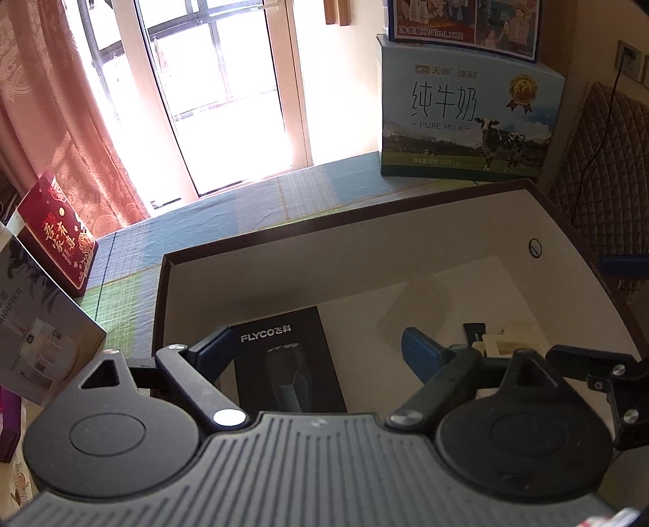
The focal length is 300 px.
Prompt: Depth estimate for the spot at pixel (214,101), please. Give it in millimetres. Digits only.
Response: 1330

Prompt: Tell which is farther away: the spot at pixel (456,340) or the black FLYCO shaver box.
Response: spot at pixel (456,340)

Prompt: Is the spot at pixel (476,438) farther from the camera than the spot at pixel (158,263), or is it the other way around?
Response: spot at pixel (158,263)

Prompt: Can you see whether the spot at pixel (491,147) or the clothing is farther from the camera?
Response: No clothing in this image

